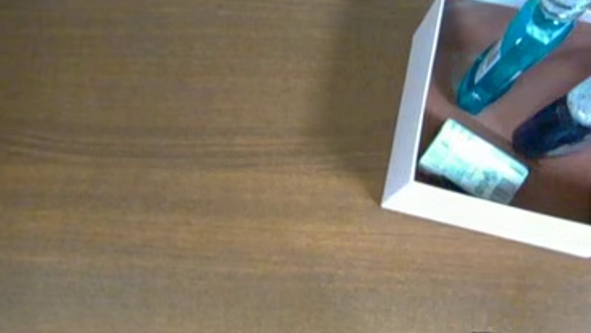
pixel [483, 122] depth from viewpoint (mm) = 555
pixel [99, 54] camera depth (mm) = 544
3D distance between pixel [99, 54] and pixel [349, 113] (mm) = 273
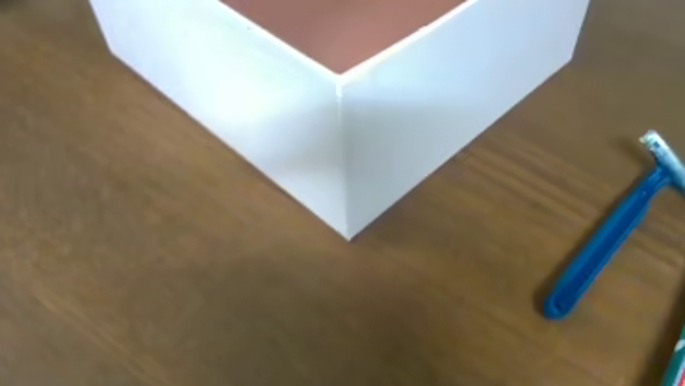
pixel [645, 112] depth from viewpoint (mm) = 330
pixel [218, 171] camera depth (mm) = 311
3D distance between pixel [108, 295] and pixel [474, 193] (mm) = 172
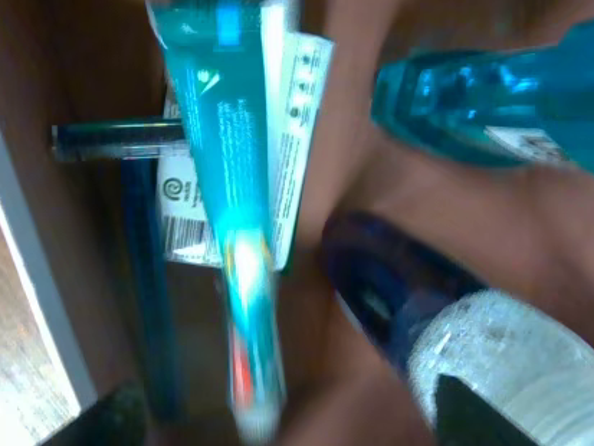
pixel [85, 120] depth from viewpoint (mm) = 174
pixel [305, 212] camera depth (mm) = 205
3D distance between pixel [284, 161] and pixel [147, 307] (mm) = 82
